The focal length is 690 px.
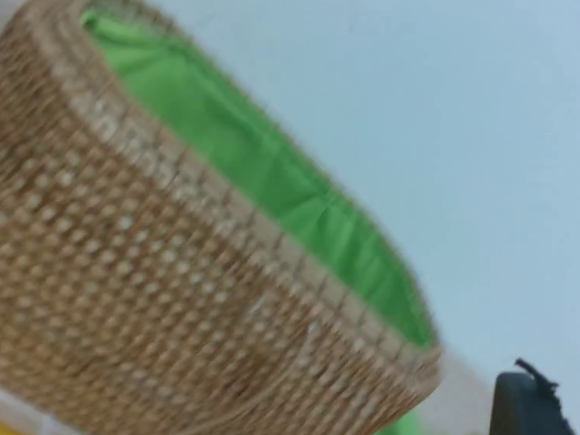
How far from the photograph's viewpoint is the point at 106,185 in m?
0.261

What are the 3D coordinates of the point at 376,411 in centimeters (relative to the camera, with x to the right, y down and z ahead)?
(4.2, 9.4, 33.1)

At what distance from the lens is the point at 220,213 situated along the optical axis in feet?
0.914

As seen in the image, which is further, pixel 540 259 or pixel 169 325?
pixel 540 259

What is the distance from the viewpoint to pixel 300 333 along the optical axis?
0.303 meters

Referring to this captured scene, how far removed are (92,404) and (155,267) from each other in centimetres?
7.6

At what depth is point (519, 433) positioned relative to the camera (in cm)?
9.4

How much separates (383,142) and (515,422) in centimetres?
66.2

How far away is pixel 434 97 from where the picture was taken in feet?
2.343

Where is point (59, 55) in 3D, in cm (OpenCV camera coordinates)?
(-8.4, -5.9, 26.4)

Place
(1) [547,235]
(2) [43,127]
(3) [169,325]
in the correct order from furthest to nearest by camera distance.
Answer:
(1) [547,235] > (3) [169,325] > (2) [43,127]

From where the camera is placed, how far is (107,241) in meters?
0.272

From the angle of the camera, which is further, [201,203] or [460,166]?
[460,166]

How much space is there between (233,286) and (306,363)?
0.174ft

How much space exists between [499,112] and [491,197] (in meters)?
0.104

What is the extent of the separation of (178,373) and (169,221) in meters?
0.074

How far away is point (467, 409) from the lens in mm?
835

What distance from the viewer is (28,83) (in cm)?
26.2

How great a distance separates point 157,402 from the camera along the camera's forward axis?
0.311 meters

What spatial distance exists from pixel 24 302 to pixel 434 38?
51.6cm

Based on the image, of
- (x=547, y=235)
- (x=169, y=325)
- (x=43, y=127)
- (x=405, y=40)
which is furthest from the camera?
(x=547, y=235)

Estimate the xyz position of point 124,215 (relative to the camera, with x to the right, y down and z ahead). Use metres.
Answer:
(-0.063, -0.001, 0.268)

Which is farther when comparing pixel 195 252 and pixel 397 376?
pixel 397 376
